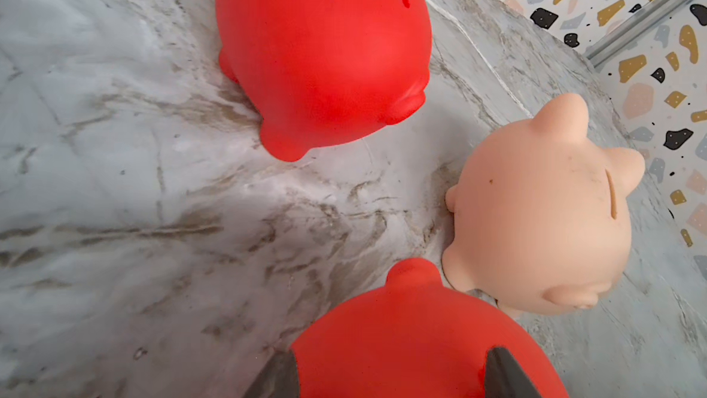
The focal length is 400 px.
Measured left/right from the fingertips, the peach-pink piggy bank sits 3.0 in to the right.
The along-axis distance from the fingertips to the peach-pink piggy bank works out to 4.5 in.
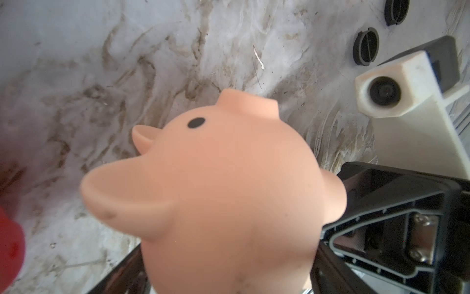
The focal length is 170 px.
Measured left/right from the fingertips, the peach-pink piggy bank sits 0.3 in to the left.
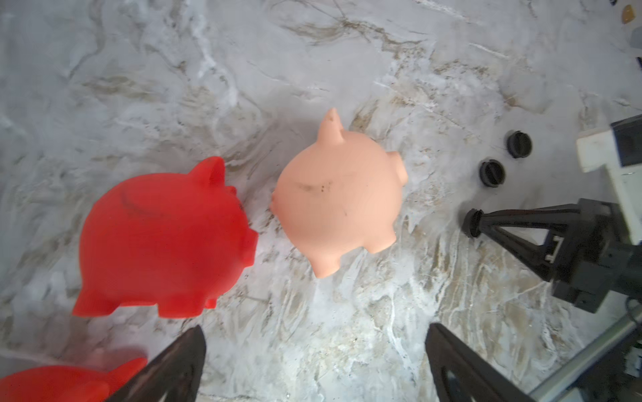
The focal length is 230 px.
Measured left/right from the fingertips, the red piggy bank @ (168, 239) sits 3.7 in to the left.
